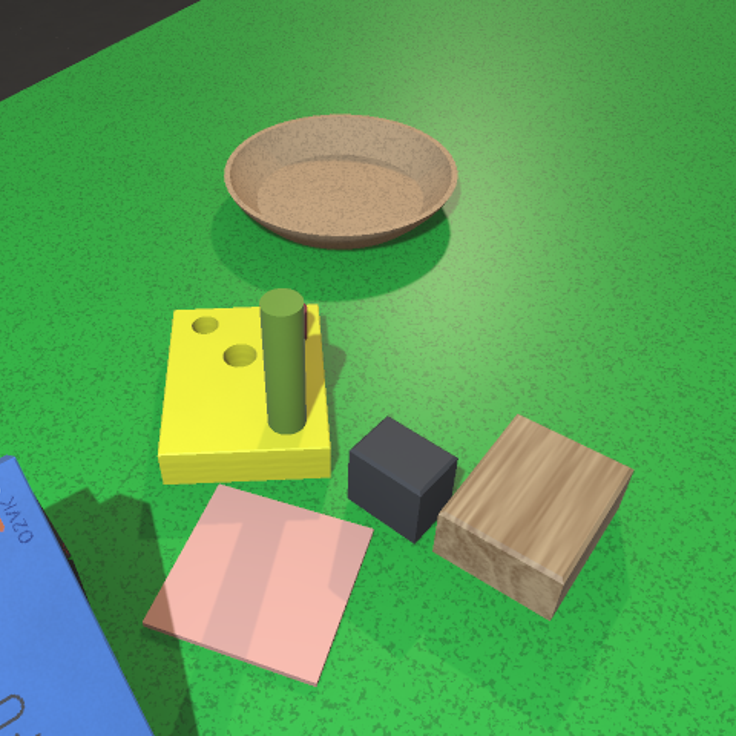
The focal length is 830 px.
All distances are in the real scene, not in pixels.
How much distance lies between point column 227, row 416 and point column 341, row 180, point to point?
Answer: 184 mm
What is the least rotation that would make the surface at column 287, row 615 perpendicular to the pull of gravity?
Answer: 0°
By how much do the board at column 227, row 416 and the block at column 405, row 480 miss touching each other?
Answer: 11 mm
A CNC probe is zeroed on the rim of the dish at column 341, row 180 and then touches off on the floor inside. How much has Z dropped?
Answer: 16 mm
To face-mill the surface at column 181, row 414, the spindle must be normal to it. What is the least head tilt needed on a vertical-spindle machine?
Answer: 0°
